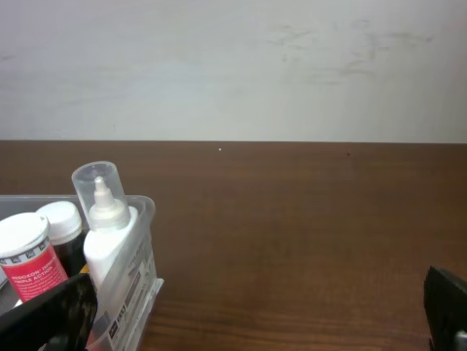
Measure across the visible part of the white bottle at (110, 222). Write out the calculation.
True span ≈ 3.4 cm
Edges: (89, 226), (136, 219)
Apparent span = √((136 - 89)² + (226 - 219)²) = 48 px
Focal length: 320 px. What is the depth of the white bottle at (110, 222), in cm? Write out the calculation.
Depth = focal length × true span / apparent span = 320 × 3.4 / 48 = 22.7 cm
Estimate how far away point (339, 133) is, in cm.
61.3
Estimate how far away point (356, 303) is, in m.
0.294
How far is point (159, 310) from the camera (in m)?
0.294
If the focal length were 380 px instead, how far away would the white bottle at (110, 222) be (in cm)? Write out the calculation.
Depth = focal length × true span / apparent span = 380 × 3.4 / 48 = 26.9 cm
